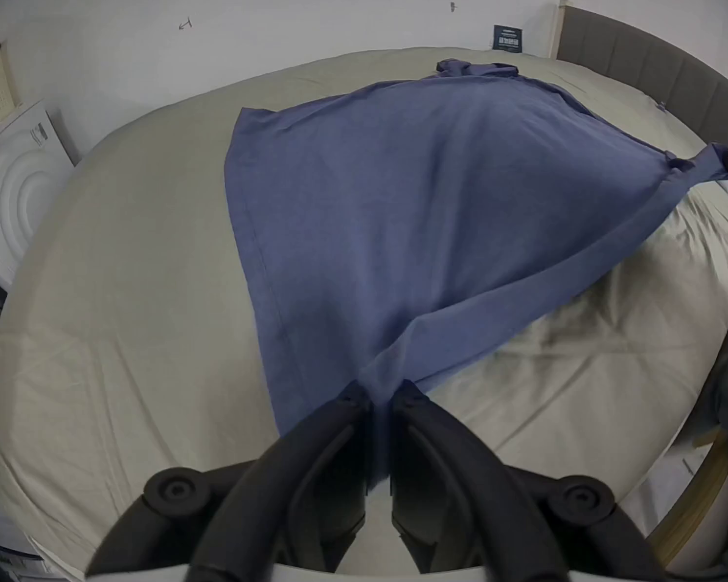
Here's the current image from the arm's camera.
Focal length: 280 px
**Question:** how far is it the surface at (206,468) to the surface at (544,129)
[A] 88.5cm
[B] 17.4cm
[C] 51.5cm
[D] 30.0cm
**Answer:** [C] 51.5cm

**Question:** How far from the camera would you say the surface at (586,322) is?
[A] 33.5cm
[B] 15.9cm
**Answer:** [B] 15.9cm

**Question:** the surface at (552,121) vs the surface at (359,32), which is further away
[A] the surface at (359,32)
[B] the surface at (552,121)
**Answer:** [A] the surface at (359,32)

**Question:** Which of the surface at (544,129) and the surface at (534,104) is at the greater distance from the camera?
[A] the surface at (544,129)
[B] the surface at (534,104)
**Answer:** [B] the surface at (534,104)

**Question:** Depth reading at the surface at (361,105)?
[A] 34.8cm
[B] 20.0cm
[C] 60.6cm
**Answer:** [A] 34.8cm

**Question:** From the camera, how far is the surface at (206,468)?
[A] 13.5cm
[B] 26.3cm
**Answer:** [A] 13.5cm

